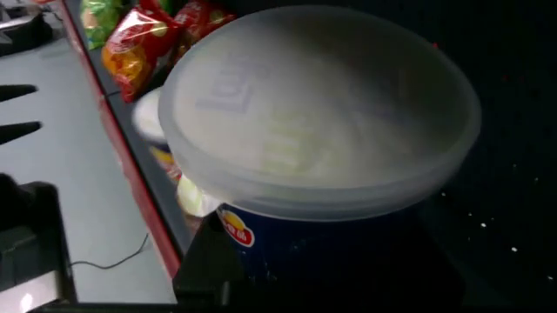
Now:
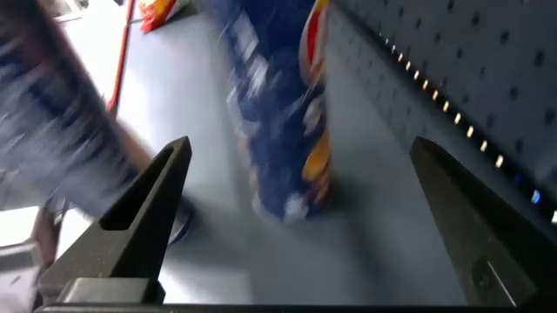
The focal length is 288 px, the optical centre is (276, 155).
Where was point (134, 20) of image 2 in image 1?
[109, 94]
